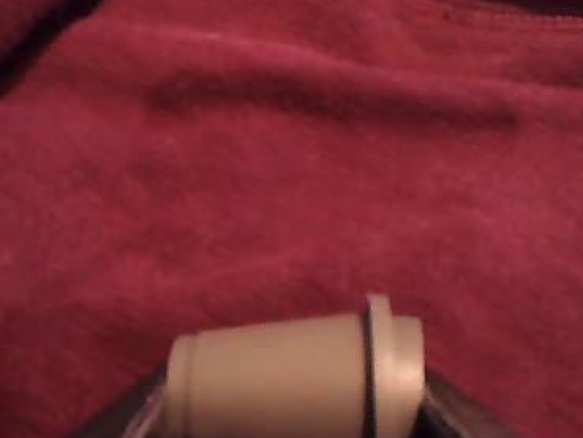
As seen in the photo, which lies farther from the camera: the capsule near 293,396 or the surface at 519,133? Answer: the surface at 519,133
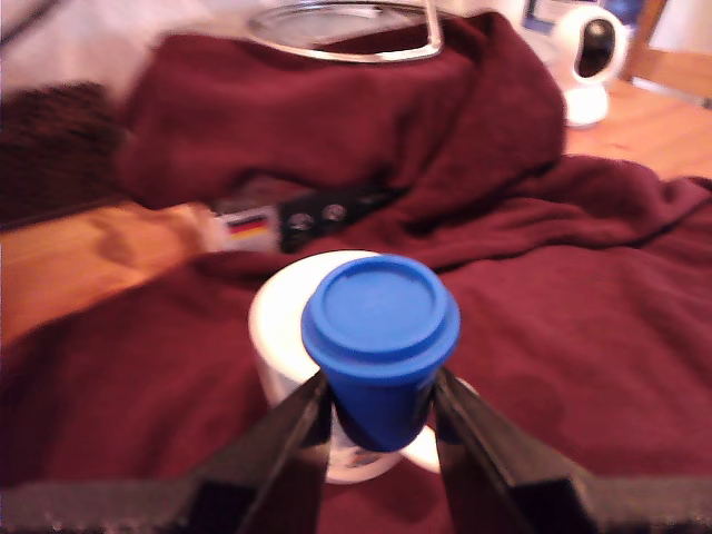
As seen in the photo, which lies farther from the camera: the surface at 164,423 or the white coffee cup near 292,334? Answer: the surface at 164,423
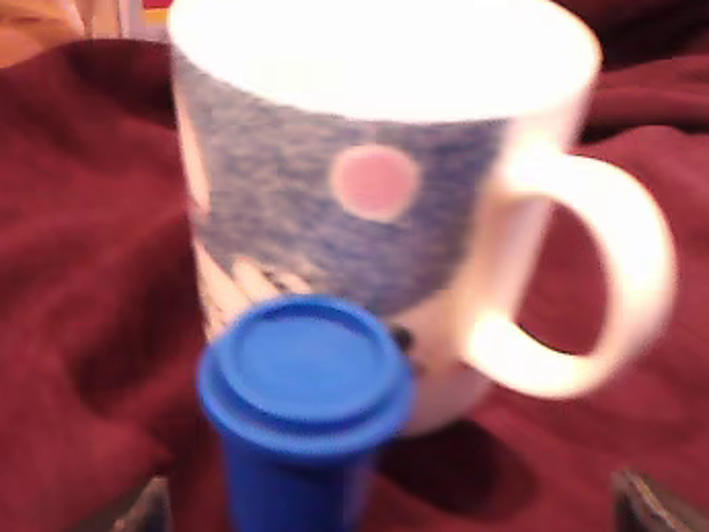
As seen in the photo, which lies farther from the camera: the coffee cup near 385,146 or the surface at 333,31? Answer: the surface at 333,31
